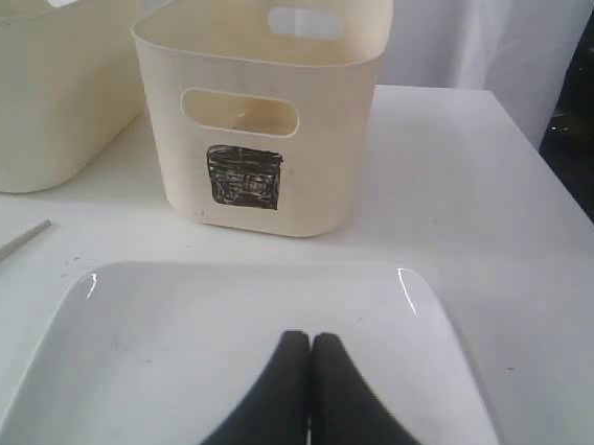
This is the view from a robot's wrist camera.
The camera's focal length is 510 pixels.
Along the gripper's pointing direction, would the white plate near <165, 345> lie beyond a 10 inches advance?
No.

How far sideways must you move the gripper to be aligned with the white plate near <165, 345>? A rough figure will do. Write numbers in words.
Left four inches.

